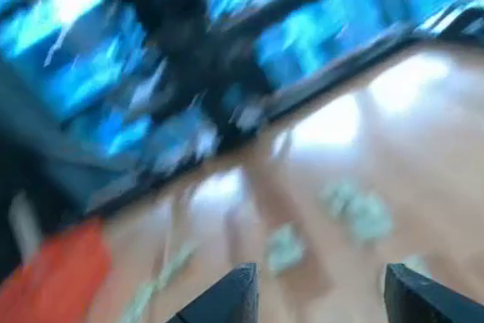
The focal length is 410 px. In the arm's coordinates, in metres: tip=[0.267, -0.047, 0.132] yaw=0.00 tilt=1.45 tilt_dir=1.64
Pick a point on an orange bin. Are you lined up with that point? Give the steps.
Orange bin: pixel (38, 303)
Going straight down, the gripper lands: below the picture
Offset right in the picture ≈ -0.360 m
Offset up in the picture ≈ 0.251 m
Picture right, in the arm's axes = (cos(yaw), sin(yaw)) = (cos(0.00), sin(0.00)) = (1.000, 0.000)
Picture up, in the arm's axes = (-sin(yaw), cos(yaw)) = (0.000, 1.000)
Move = offset right · picture right + offset up · picture up = -0.360 · (1.000, 0.000) + 0.251 · (0.000, 1.000) = (-0.360, 0.251) m
Target = tip + move = (0.267, -0.047) + (-0.360, 0.251) = (-0.093, 0.204) m
Distance to move = √((-0.360)² + 0.251²) = 0.439 m
Lined up (within 0.02 m)? 0.439 ≥ 0.02, so no
